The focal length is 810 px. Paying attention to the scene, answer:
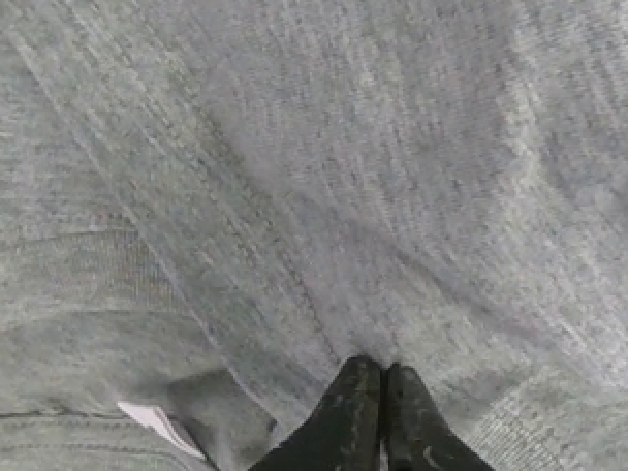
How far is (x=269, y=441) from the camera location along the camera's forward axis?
187 mm

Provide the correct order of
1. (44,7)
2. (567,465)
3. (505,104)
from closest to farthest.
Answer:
(505,104) < (44,7) < (567,465)

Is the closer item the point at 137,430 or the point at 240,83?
the point at 240,83

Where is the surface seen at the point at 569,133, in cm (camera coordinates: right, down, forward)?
(4.0, -1.6, 12.5)

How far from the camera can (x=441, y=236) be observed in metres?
0.147

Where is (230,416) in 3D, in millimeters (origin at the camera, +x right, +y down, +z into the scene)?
(-19, 42, 187)

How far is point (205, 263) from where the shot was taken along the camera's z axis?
168 mm

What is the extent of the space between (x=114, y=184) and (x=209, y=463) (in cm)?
7.3

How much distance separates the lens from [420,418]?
109mm

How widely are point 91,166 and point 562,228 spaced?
92 millimetres

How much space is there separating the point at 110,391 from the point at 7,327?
0.088ft

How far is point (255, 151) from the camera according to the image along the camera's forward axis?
15.7cm

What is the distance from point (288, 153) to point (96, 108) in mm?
37

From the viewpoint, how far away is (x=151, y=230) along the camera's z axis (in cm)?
16.6

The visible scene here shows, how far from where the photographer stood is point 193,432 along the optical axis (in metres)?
0.191

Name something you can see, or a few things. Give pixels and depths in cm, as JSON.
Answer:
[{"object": "grey t-shirt", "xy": [459, 85], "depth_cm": 13.2}]

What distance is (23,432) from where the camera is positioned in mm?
203

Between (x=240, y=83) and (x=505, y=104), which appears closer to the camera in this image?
(x=505, y=104)
